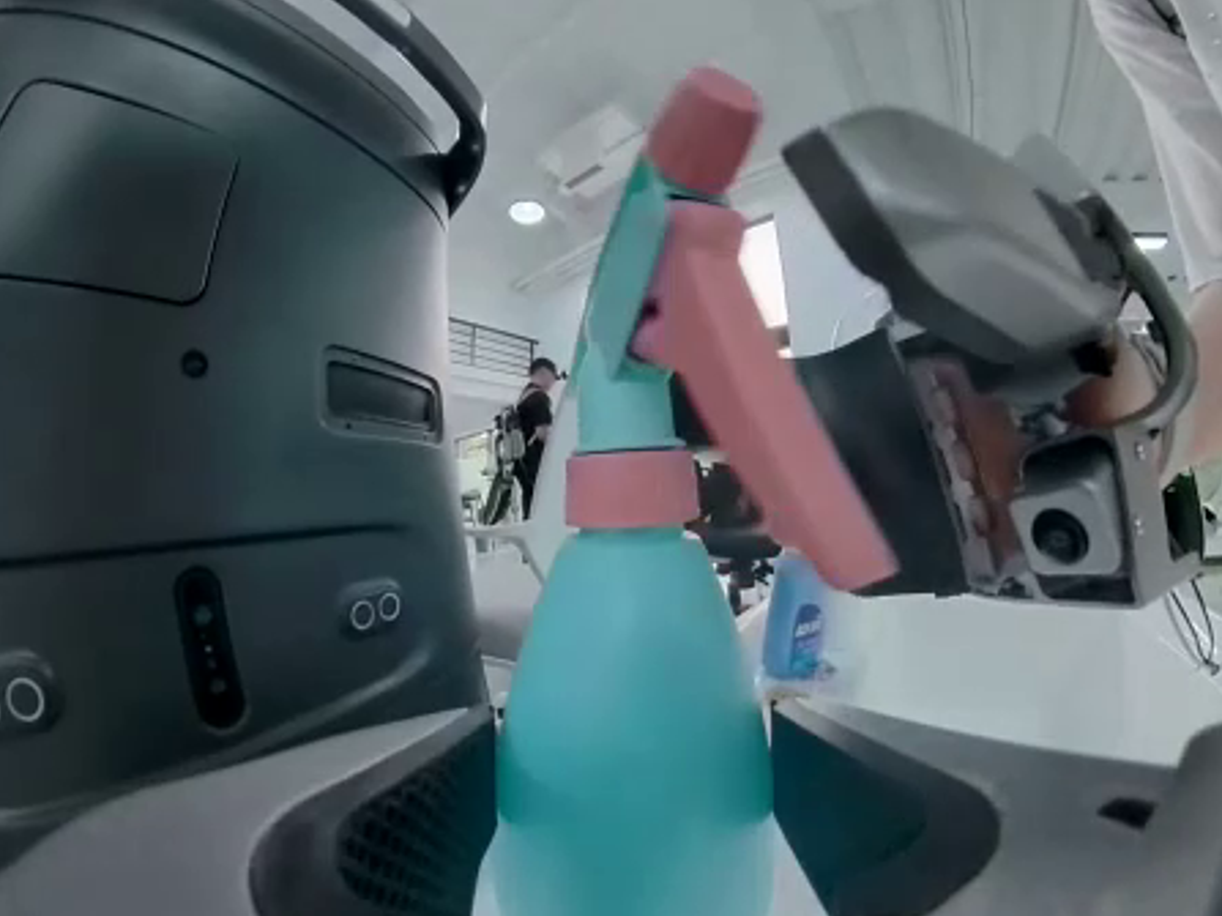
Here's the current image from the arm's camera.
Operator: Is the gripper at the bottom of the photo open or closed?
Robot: It is closed around a teal bottle.
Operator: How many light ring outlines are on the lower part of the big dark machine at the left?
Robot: Three rings
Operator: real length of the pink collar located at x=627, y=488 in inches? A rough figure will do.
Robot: 1 inch
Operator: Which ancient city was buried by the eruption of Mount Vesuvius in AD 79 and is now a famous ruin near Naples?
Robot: The city was Pompeii.
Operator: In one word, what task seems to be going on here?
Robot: Spraying
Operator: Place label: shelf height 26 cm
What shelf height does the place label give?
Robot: 26 cm
